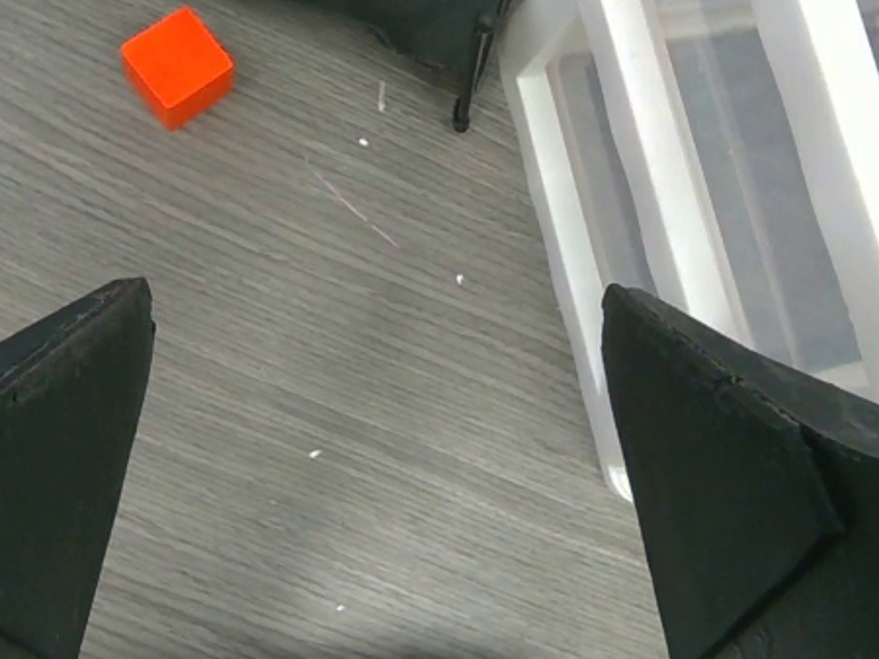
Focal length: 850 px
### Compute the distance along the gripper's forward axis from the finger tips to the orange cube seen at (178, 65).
Around 11.4 cm to go.

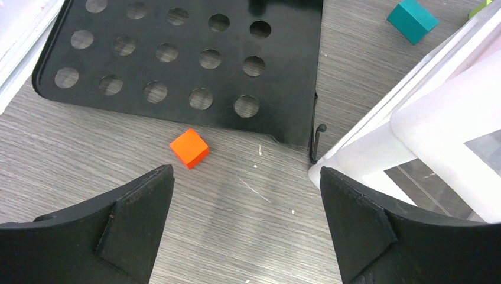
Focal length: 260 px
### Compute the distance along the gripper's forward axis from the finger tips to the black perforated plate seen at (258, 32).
Around 20.6 cm to go.

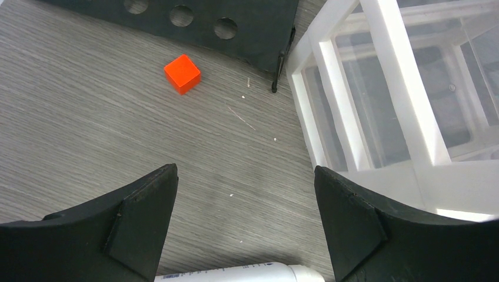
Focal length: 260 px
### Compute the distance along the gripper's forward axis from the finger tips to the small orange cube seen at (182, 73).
Around 11.8 cm to go.

